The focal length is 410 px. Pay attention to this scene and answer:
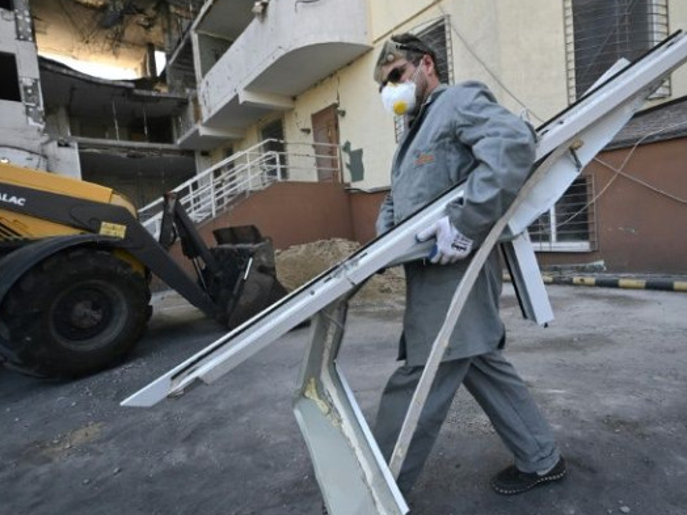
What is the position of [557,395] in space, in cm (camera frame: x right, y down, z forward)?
(139, 89, 250)

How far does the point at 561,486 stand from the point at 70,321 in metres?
3.88

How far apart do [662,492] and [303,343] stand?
316 centimetres

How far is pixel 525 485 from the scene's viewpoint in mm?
1697

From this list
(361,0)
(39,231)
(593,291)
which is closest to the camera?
(39,231)

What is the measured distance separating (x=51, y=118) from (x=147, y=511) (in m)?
21.6

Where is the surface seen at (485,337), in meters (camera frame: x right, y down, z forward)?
(0.58, 0.32, 1.58)

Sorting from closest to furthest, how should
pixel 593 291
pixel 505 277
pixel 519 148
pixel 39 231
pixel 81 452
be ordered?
pixel 519 148 < pixel 81 452 < pixel 39 231 < pixel 593 291 < pixel 505 277

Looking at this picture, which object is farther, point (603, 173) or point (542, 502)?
point (603, 173)

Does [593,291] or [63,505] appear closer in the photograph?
[63,505]

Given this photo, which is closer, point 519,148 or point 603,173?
point 519,148

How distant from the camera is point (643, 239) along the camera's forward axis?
18.0ft

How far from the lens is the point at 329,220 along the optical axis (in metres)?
9.74

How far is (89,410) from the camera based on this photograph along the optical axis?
10.5ft

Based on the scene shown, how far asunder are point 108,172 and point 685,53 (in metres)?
21.7

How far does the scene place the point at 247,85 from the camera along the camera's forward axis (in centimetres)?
1120

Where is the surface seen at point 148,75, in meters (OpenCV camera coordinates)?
(-9.41, -9.01, 21.28)

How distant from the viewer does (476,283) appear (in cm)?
161

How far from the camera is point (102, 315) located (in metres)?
3.99

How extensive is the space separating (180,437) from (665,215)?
6.34 m

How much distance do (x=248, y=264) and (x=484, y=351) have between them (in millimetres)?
3473

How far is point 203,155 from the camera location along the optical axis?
18.8 meters

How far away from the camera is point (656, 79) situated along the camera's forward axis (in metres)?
1.45
